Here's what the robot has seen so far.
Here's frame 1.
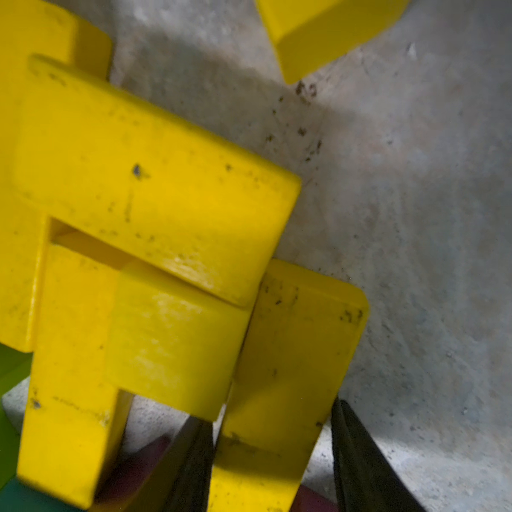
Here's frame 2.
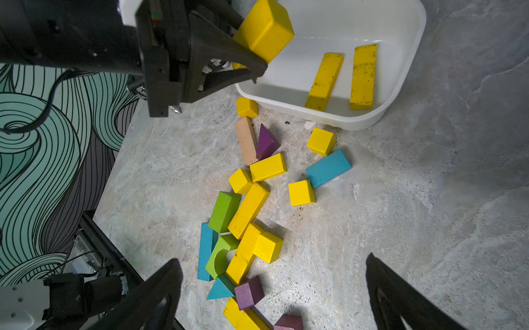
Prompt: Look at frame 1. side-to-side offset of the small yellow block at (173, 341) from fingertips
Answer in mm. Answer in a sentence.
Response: Centering the tool tip on the small yellow block at (173, 341) calls for a sideways translation of 23 mm left.

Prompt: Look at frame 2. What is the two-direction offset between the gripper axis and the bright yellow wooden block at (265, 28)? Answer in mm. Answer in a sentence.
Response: To center the bright yellow wooden block at (265, 28) on the tool axis, the gripper moves 5 mm left and 113 mm up.

